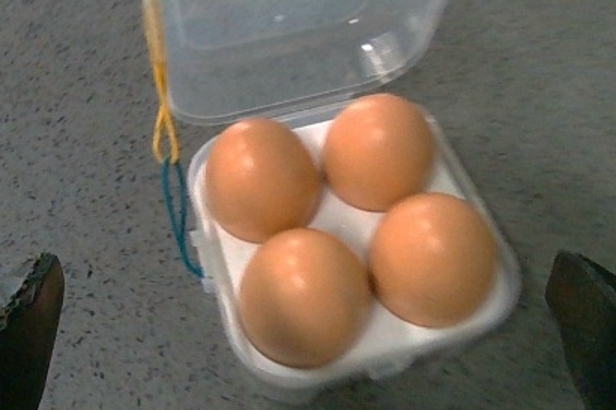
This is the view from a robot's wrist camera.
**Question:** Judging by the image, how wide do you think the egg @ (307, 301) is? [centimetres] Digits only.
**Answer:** 3.9

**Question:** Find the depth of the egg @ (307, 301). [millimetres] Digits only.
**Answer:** 178

